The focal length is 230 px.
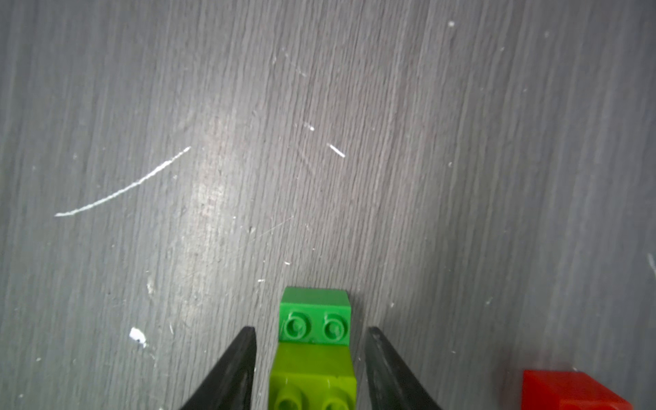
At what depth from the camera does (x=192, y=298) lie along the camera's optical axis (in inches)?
4.74

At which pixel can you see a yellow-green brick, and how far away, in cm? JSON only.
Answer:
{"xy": [312, 376], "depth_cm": 8.3}

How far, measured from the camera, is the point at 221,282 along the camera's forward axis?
12.0 centimetres

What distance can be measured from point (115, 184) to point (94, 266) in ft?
0.138

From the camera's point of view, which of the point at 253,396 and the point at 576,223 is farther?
the point at 576,223

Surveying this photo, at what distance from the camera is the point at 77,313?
12.2cm

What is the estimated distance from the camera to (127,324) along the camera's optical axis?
12.2cm

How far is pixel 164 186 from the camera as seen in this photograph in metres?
0.119

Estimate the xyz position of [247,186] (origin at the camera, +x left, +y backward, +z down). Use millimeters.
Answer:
(36, -118, -10)

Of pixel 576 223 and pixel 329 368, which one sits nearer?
pixel 329 368

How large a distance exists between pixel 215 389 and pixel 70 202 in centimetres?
12.6

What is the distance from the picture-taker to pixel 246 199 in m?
0.118

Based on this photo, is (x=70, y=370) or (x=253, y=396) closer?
(x=253, y=396)

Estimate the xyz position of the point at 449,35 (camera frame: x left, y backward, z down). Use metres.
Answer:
(-0.065, -0.113, -0.079)

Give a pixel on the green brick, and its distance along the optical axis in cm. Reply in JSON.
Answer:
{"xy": [314, 315], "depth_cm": 10.0}

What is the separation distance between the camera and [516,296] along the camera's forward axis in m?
0.117

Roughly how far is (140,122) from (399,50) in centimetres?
13.5

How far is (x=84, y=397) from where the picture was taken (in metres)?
0.124

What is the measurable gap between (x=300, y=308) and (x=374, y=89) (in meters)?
0.104
